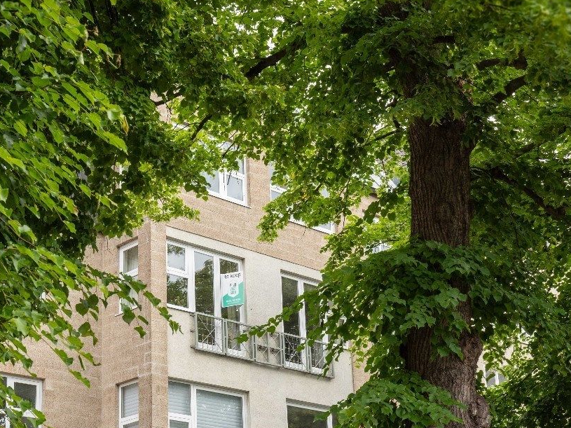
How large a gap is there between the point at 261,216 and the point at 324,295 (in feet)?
36.5

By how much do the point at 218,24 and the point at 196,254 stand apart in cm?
829

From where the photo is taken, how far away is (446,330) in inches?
308

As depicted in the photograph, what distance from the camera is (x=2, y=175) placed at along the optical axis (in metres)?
7.04

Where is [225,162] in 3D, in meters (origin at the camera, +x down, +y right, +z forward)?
(-0.58, -0.68, 11.57)

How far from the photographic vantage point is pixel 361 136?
33.9 ft

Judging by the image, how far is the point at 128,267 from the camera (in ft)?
59.2

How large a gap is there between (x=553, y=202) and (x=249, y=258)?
31.2 ft

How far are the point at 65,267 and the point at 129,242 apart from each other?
431 inches

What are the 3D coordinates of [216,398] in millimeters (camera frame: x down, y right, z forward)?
(3207, -1190, 17374)

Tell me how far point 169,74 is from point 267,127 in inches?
59.0

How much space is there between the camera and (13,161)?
19.4 ft

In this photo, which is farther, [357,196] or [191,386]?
[191,386]

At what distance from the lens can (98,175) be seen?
977 cm

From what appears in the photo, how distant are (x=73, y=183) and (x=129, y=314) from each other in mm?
2012

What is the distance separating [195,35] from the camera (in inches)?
369

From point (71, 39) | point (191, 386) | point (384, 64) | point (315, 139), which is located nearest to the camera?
point (71, 39)

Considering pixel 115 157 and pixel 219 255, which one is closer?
pixel 115 157

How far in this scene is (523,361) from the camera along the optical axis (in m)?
12.0

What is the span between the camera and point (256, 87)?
9651 mm

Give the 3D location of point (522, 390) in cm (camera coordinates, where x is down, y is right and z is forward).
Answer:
(185, 248, 1066)

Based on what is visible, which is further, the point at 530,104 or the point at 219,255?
the point at 219,255

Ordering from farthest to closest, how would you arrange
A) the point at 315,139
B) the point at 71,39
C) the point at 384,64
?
the point at 315,139 > the point at 384,64 > the point at 71,39
